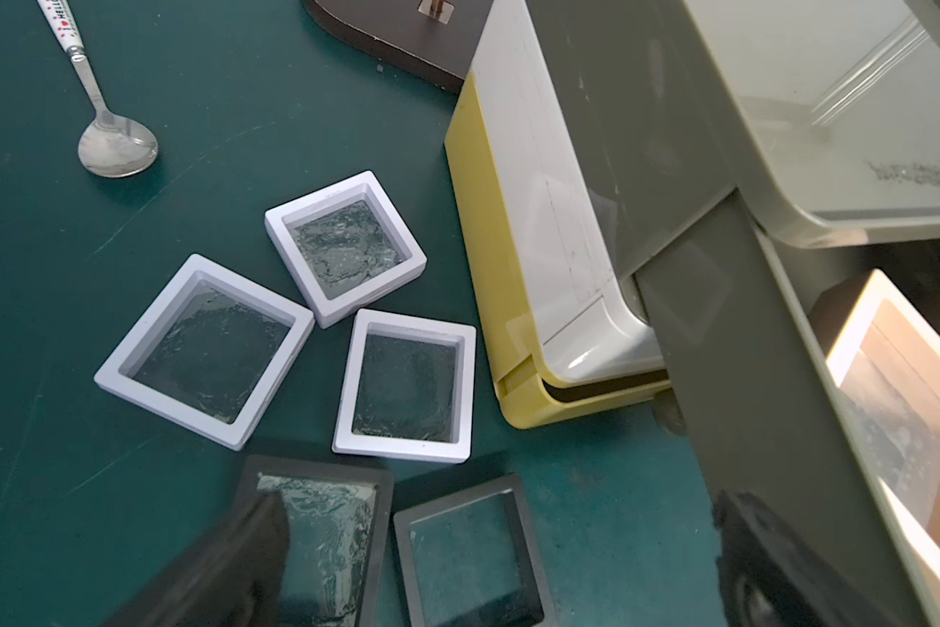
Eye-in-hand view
Q: The white box at (201, 273) lands on which side, right or left, if the image is flipped top-to-bottom?
A: Left
Q: Which way, right or left, should the robot turn its wrist to bring the white box at (201, 273) to the middle of the picture?
A: Left
